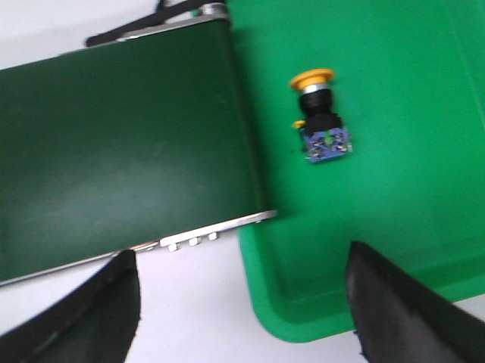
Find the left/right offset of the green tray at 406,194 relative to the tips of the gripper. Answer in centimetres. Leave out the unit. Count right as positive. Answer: +13.9
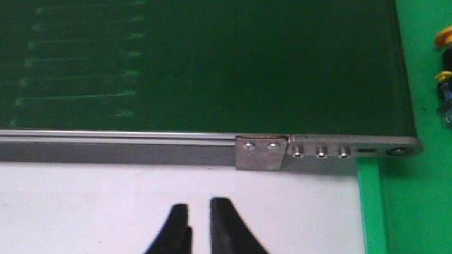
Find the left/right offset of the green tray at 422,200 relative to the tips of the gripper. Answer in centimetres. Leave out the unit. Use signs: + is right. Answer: +15.6
